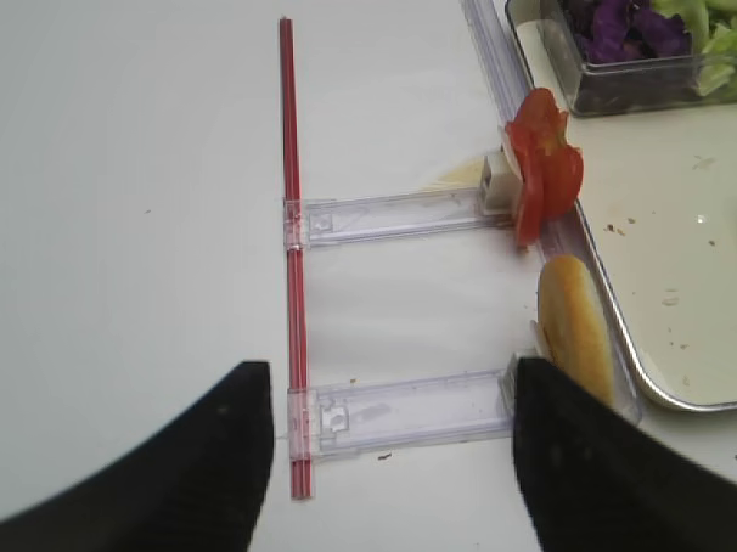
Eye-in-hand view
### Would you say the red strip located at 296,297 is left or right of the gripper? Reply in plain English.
Relative to the gripper, the red strip located at 296,297 is on the left.

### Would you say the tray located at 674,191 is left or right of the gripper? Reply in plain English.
Relative to the gripper, the tray located at 674,191 is on the right.

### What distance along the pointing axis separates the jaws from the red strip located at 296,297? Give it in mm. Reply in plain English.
The approach-axis offset between the TCP and the red strip located at 296,297 is 237 mm.

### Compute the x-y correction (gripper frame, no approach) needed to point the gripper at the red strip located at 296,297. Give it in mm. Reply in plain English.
To line the gripper up with the red strip located at 296,297 in its own frame, it should move 58 mm left and 85 mm down.

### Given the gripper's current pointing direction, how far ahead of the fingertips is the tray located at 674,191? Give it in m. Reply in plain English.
In the pointing direction, the distance still to close between the jaws and the tray located at 674,191 is 0.29 m.

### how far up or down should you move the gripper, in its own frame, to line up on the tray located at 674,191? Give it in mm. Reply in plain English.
For the arm to point straight at the tray located at 674,191, its up/down shift in the gripper frame is 33 mm down.

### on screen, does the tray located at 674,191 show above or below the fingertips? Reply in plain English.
The tray located at 674,191 appears above the fingertips in the image.

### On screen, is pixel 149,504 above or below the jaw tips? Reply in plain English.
Pixel 149,504 appears below the jaw tips in the image.

